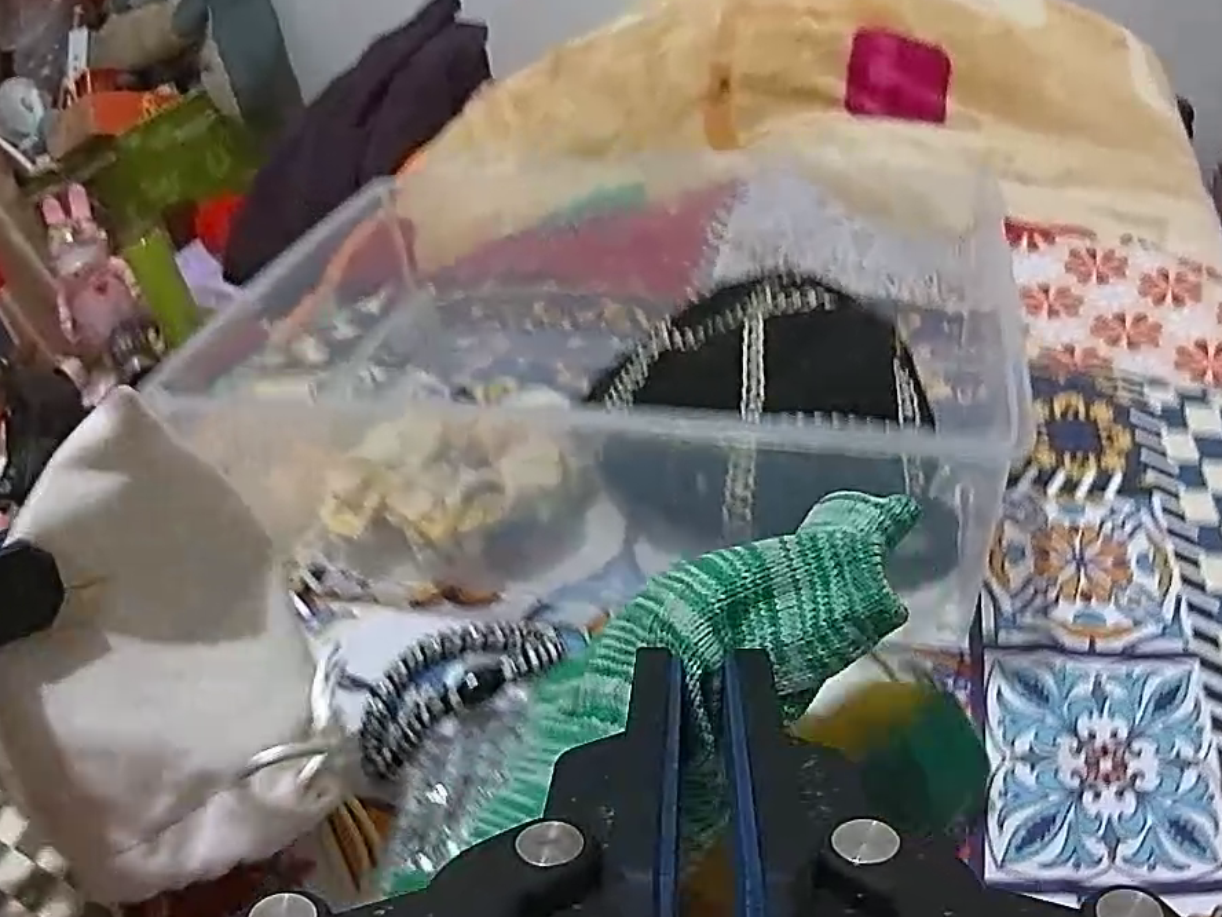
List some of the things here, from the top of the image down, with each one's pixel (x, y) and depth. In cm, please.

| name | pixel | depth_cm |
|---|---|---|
| pink plush toy | [103, 317] | 96.9 |
| black bag with chain | [775, 347] | 25.9 |
| clear plastic box | [394, 523] | 24.2 |
| black beaded bracelet | [527, 654] | 20.8 |

